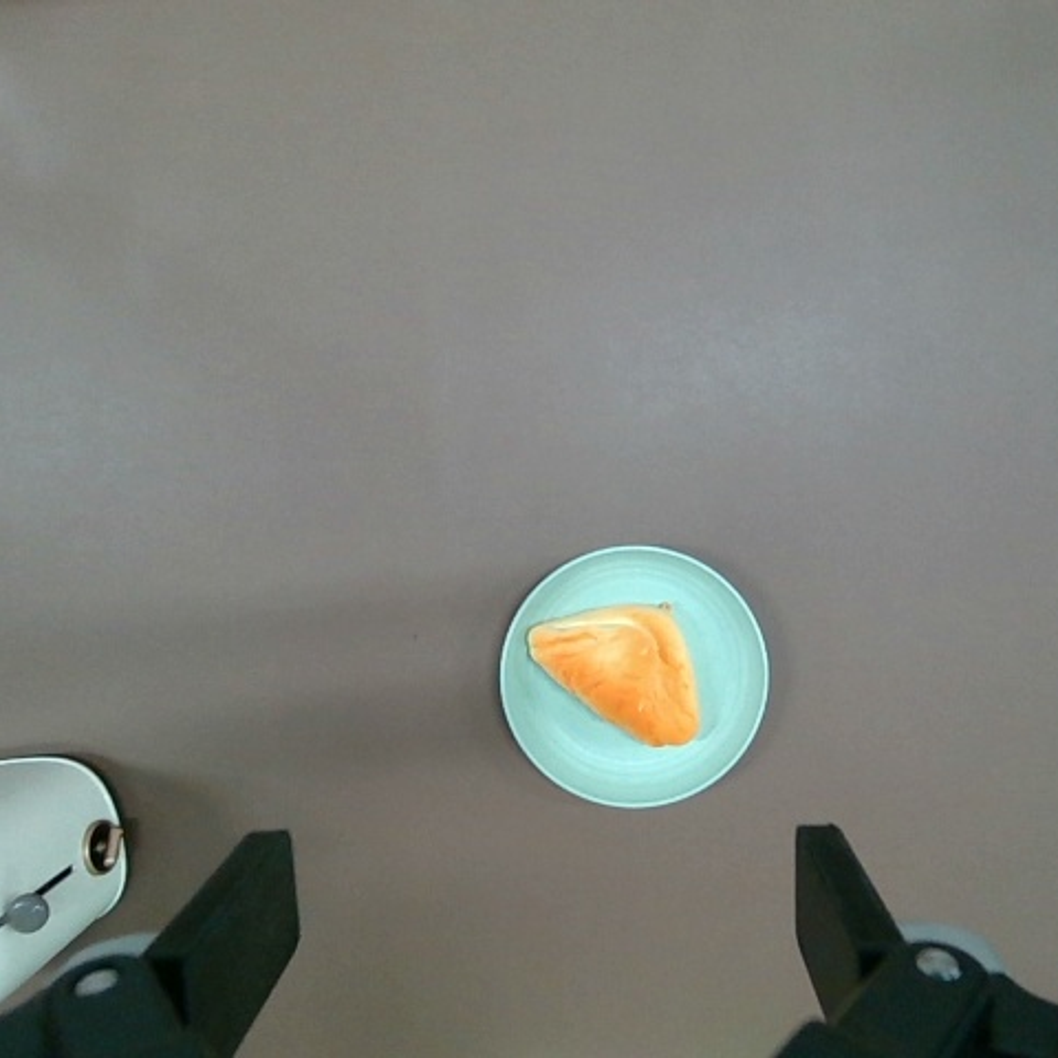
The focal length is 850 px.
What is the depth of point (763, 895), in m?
0.67
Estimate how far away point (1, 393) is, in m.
0.63
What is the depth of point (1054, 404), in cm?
63.8
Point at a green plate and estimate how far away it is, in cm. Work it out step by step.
Pixel: (569, 743)
Edge pixels: (501, 677), (768, 677)
Apparent size = 768 − 501 = 267 px
Physical size ≈ 20.0 cm
Depth = focal length × physical size / apparent size = 850 × 20.0 / 267 = 63.7 cm
